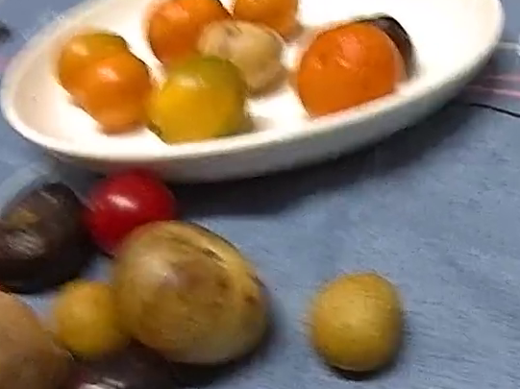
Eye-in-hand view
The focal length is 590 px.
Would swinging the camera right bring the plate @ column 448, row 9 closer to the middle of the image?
yes
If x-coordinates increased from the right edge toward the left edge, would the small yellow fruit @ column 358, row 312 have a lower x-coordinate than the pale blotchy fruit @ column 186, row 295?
yes
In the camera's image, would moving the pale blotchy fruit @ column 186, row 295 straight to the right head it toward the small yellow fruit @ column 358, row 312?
yes
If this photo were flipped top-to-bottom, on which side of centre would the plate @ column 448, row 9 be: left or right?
right
